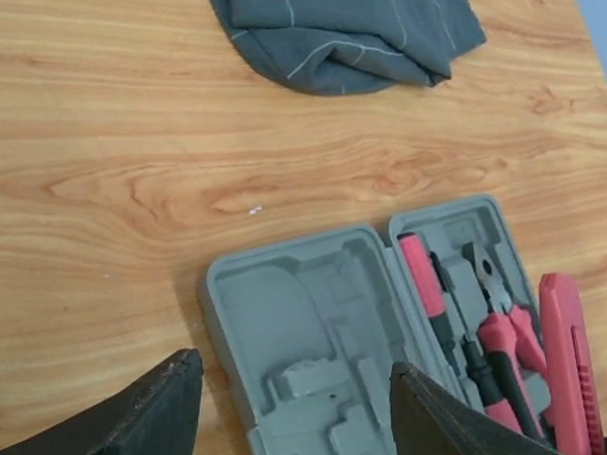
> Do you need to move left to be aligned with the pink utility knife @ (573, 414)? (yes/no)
no
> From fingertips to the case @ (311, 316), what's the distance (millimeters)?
about 166 millimeters
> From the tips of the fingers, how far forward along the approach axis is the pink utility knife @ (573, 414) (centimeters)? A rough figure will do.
about 4 centimeters
